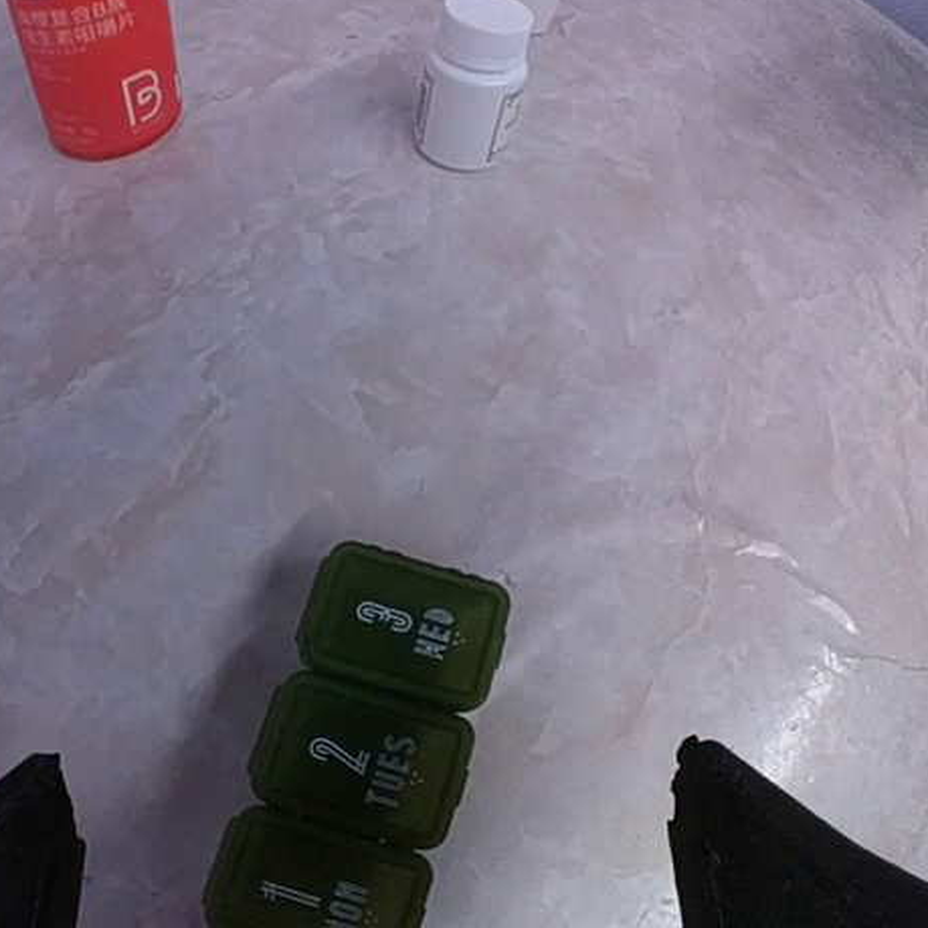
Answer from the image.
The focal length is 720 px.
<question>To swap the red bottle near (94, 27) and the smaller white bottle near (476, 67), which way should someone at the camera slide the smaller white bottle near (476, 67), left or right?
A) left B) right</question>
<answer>A) left</answer>
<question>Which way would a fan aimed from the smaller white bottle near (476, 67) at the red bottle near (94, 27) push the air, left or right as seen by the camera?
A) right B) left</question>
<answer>B) left</answer>
